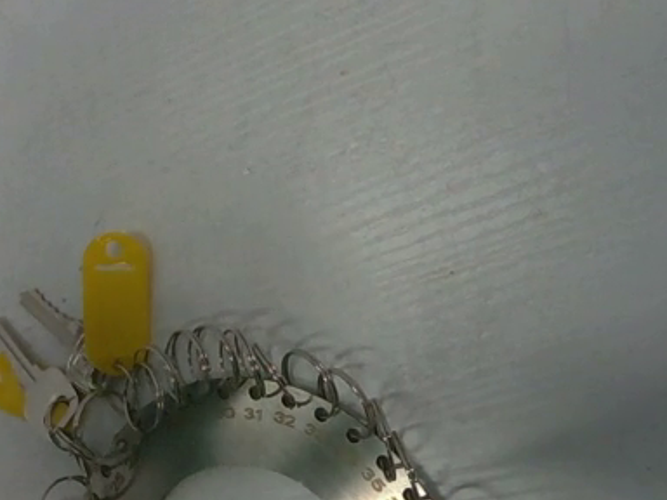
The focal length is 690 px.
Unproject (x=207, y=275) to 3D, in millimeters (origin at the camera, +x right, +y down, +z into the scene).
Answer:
(-39, 8, 213)

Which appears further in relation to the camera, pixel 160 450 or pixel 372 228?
pixel 160 450

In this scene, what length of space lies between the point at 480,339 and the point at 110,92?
0.143m

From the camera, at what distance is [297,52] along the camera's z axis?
196 millimetres

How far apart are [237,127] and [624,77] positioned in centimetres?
10.9

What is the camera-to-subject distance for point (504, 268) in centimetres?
17.7

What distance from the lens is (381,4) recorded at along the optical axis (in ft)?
0.604

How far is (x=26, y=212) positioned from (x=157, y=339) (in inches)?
2.76

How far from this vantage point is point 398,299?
189 mm

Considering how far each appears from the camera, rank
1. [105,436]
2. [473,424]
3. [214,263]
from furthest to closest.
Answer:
[105,436] > [214,263] > [473,424]

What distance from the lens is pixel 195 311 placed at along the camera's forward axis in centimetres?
21.6

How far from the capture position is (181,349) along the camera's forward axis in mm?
219

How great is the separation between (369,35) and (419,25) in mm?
15

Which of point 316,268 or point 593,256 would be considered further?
point 316,268

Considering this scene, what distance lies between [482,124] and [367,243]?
45 mm

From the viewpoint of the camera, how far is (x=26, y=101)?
0.239 m

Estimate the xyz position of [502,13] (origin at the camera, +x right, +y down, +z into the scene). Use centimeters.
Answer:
(4.3, -6.1, 17.2)

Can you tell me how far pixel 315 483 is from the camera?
202mm

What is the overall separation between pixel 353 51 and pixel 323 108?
1.8cm

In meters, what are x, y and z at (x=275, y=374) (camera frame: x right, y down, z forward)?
(-0.017, 0.036, 0.200)

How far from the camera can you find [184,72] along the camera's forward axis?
0.211 m

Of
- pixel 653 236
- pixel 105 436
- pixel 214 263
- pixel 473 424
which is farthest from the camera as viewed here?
pixel 105 436
